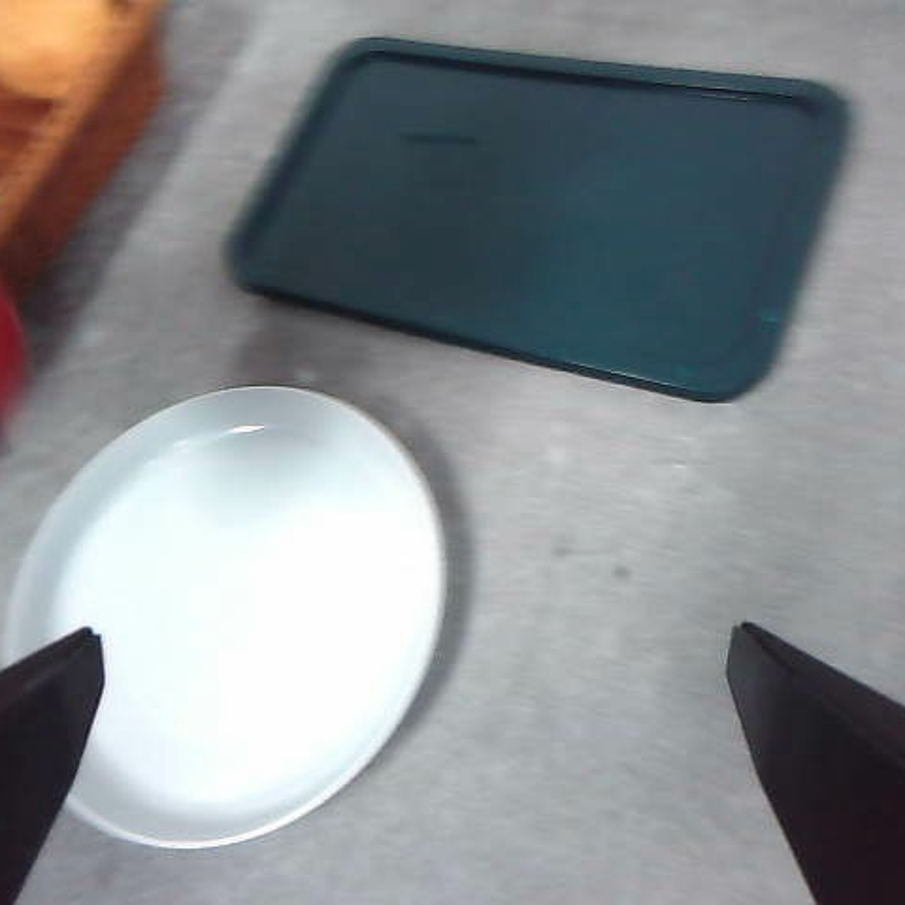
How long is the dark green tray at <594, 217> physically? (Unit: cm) Approximately 25.9 centimeters.
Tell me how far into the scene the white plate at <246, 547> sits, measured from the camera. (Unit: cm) Approximately 36.2 centimeters.
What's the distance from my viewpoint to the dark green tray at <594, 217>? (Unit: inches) Approximately 15.3 inches.
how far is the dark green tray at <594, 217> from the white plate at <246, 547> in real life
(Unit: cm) Approximately 21.5 centimeters.
